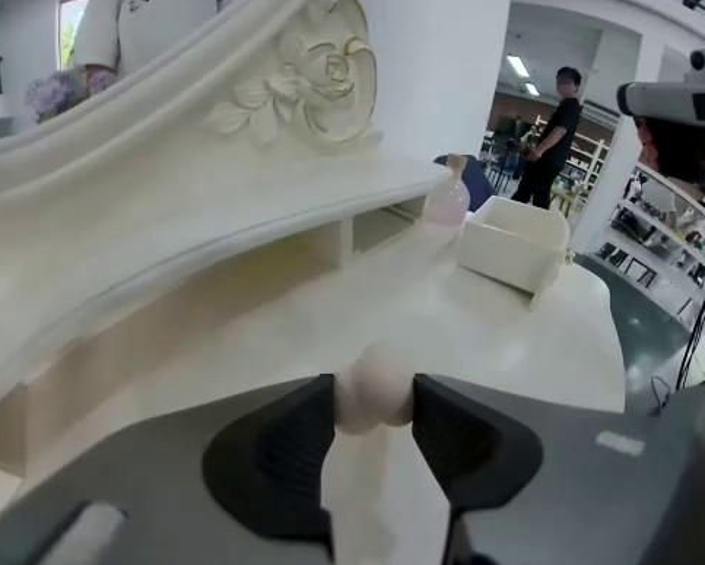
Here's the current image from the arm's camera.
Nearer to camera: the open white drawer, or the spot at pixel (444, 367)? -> The spot at pixel (444, 367).
